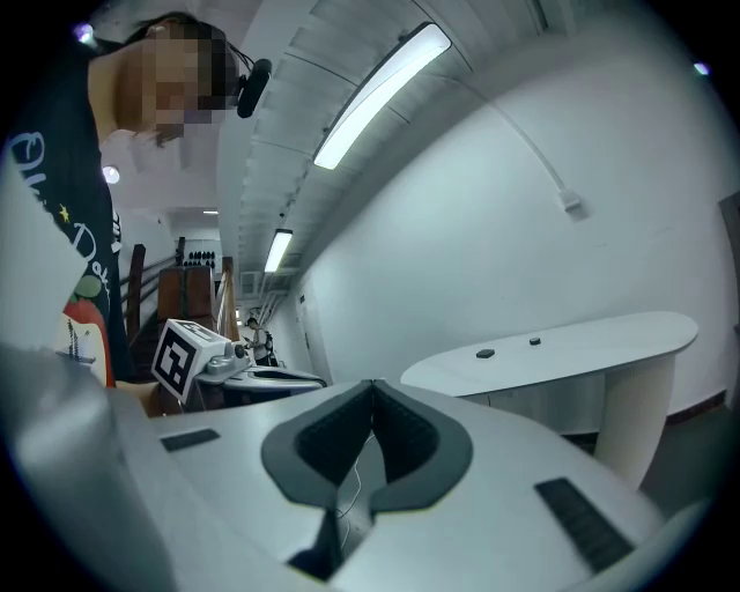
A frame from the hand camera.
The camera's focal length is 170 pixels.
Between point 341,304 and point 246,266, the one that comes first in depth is point 341,304.
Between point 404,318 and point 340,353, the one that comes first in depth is point 404,318.
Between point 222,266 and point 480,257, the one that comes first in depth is point 480,257.
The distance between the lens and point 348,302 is 211 cm.
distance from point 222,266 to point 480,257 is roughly 307 cm
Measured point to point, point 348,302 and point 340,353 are 81 cm apart.
